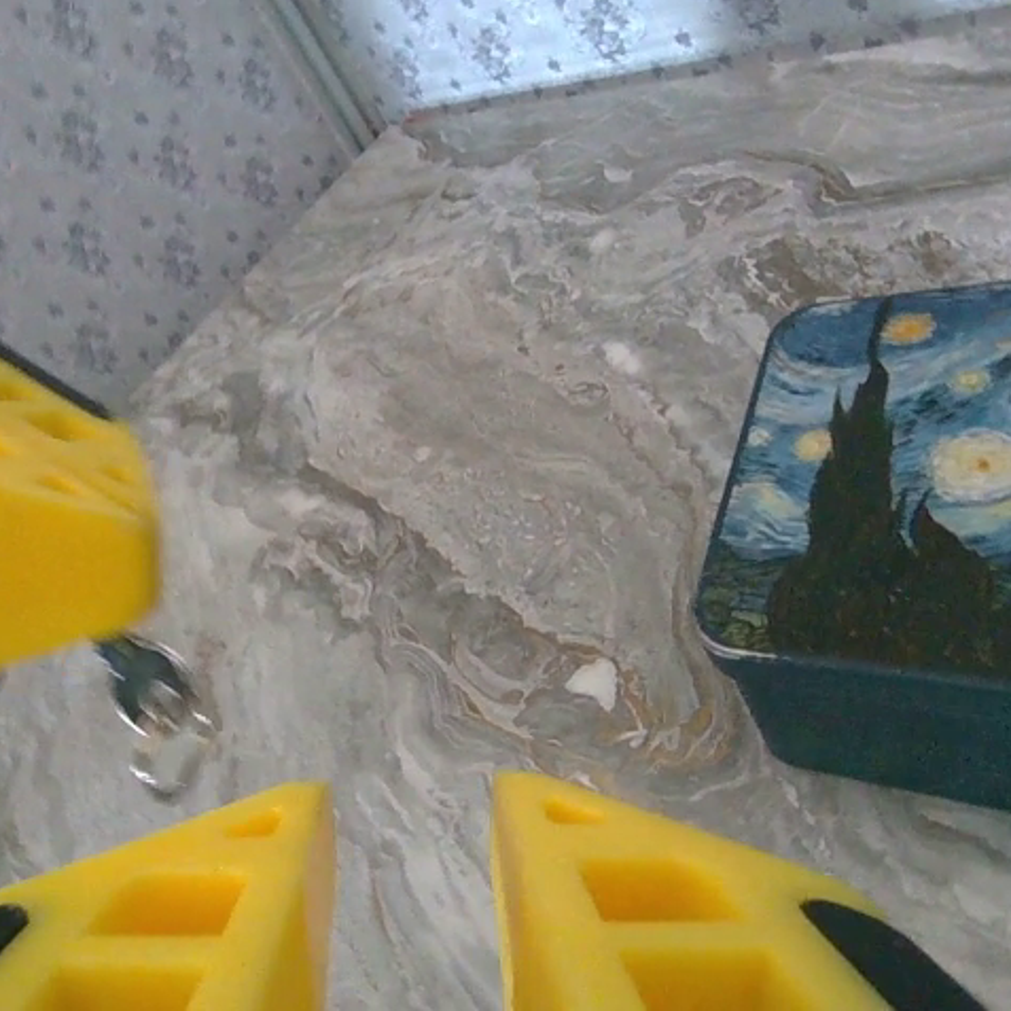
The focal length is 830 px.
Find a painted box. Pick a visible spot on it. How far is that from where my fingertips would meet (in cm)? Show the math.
Where the fingertips would meet: pixel (412, 816), depth ≈ 9.3 cm
Painted box: pixel (889, 592), depth ≈ 19.5 cm
Forward = object depth - fingertip depth = 19.5 - 9.3 = 10.2 cm
Right of the fingertips ≈ 11.4 cm
Down from the fingertips ≈ -1.4 cm
Straight-line distance = sqrt(forward^2 + right^2 + down^2) = sqrt(10.2^2 + 11.4^2 + (-1.4)^2) = 15.4 cm
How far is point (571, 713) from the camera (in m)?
0.304
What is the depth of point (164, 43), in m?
0.719
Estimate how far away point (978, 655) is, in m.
0.177
